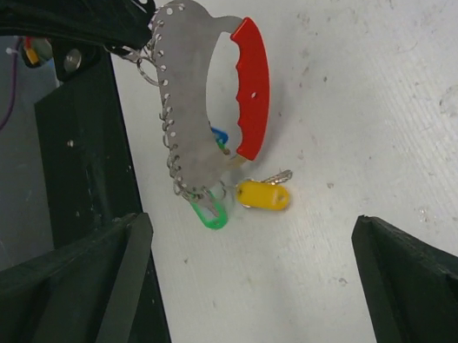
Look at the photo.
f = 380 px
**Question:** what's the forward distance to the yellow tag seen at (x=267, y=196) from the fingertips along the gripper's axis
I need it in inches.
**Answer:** The yellow tag seen at (x=267, y=196): 4.5 in.

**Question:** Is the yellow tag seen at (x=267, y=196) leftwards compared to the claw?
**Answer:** nope

